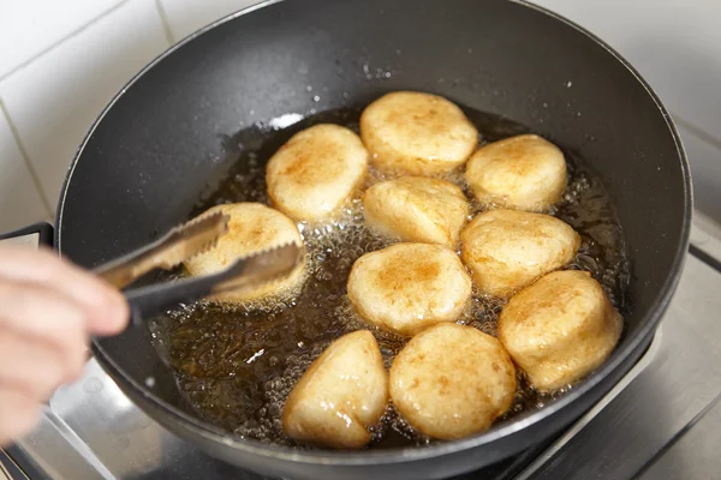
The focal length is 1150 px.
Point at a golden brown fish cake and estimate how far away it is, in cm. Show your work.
Position in the image: (409, 287)
Edges: (347, 289), (470, 285)
Size in pixels = sqrt((470 - 347)^2 + (289 - 285)^2) = 123 px
True size ≈ 6.0 cm
Distance from the camera = focal length * true size / size in pixels = 1150 * 6.0 / 123 = 56.1 cm
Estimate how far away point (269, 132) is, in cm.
67.9
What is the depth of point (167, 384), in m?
0.568
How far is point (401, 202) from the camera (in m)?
0.594
